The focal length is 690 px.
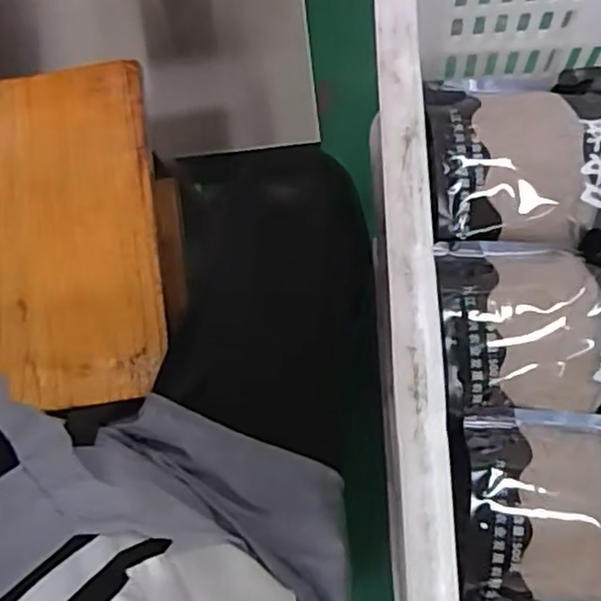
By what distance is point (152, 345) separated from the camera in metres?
0.59

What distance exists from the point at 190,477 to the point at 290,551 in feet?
0.30

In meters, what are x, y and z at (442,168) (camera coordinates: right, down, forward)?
(0.096, -0.089, 0.460)

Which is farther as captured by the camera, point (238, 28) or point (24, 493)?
point (238, 28)

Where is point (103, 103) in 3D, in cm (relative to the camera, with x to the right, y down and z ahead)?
(-18.0, -18.1, 64.4)

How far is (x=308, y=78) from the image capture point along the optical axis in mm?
909

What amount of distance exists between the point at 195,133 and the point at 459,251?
1.777 feet

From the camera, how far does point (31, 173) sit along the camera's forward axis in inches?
24.86

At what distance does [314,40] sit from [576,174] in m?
0.66

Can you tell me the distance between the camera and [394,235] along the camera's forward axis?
0.871 feet

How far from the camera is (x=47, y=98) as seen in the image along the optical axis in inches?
25.52

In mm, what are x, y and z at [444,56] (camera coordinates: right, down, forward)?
(111, -187, 521)

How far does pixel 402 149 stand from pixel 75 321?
401 millimetres

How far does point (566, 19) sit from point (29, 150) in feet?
1.54

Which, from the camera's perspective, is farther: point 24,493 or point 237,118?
point 237,118

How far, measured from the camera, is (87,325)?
59.1 centimetres

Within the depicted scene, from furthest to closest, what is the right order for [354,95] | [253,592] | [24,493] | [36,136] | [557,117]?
[354,95]
[36,136]
[557,117]
[253,592]
[24,493]

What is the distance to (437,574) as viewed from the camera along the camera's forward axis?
0.776 ft

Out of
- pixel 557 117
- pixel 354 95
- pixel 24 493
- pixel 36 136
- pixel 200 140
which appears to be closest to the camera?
pixel 24 493

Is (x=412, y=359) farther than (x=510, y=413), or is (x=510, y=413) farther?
(x=510, y=413)

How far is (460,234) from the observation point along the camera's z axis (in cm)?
46.2

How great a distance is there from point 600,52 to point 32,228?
49.8cm

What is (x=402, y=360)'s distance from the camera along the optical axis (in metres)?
0.25
